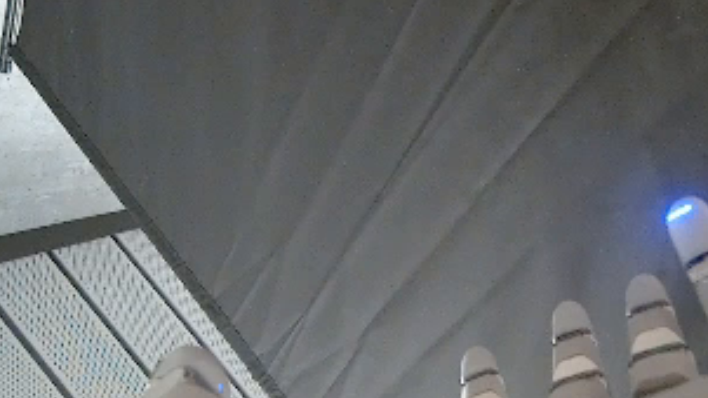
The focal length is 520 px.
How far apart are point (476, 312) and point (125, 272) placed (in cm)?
123.3

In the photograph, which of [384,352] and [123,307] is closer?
[384,352]

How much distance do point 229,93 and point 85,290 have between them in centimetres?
93.0

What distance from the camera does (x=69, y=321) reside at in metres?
1.414

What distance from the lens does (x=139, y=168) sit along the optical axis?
0.936 metres

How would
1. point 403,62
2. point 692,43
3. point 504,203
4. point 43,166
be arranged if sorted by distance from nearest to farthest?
1. point 692,43
2. point 504,203
3. point 403,62
4. point 43,166

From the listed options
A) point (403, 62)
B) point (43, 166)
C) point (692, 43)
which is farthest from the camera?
point (43, 166)

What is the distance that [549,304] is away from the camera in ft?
1.666

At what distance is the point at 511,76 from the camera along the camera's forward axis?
1.720 feet

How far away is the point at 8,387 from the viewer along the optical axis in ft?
4.180

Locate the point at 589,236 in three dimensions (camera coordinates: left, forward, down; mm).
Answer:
(-232, 481, 32)

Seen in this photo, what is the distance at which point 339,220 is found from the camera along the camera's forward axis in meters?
0.678

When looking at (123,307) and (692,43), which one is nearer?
(692,43)

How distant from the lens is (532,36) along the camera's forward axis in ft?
1.669

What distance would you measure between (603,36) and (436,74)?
0.576ft

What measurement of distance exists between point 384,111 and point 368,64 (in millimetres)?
52

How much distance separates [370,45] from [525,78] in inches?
7.52

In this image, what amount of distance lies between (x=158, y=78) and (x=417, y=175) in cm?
46.3

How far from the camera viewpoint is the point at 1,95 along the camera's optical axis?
1.276 m

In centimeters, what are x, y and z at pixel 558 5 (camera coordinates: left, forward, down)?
(-19.4, 49.2, -16.4)

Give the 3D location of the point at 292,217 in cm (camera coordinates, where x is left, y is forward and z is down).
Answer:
(7.4, 73.0, 2.7)

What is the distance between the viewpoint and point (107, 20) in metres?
0.939
